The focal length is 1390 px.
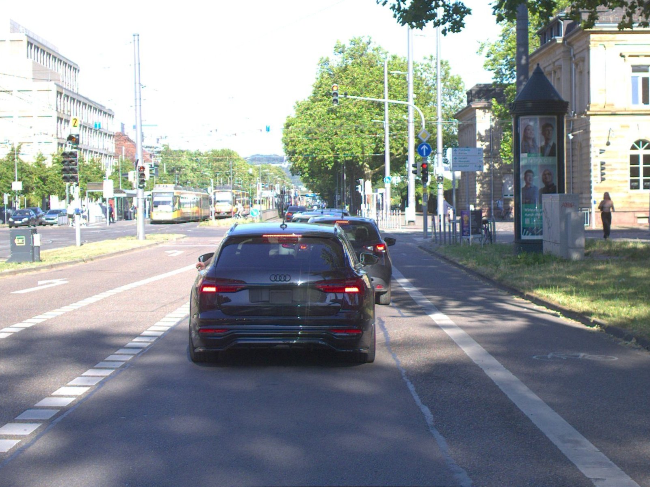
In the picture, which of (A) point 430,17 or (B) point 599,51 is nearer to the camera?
(A) point 430,17

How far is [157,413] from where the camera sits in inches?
414

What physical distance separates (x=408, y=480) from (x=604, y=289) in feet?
54.1

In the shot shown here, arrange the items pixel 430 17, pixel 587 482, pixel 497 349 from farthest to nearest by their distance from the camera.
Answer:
pixel 430 17 → pixel 497 349 → pixel 587 482

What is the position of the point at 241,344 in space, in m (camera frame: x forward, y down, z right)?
(13.37, 0.96, -0.80)

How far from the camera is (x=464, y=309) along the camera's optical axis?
73.5ft

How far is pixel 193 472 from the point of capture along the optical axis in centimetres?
835

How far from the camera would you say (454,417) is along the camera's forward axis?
10628mm

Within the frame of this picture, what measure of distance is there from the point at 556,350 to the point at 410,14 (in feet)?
56.4

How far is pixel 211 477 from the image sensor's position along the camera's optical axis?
811cm

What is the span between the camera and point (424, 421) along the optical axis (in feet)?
34.0

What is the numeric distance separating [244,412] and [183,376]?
8.40 feet

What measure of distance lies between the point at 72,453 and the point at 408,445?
7.20ft

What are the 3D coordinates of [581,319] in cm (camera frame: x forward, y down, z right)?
(2005, 108, 370)

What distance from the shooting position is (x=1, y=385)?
12302 mm

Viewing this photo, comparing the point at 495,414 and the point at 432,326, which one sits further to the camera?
the point at 432,326

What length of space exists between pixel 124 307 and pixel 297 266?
9.07 metres

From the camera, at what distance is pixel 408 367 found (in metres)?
14.1

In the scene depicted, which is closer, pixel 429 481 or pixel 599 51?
pixel 429 481

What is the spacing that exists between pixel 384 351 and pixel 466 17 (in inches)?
723

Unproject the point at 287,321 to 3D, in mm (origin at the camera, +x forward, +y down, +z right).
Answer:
(13186, 735, -360)

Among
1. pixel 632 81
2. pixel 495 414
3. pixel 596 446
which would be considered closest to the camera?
pixel 596 446

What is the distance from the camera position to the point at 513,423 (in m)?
10.3
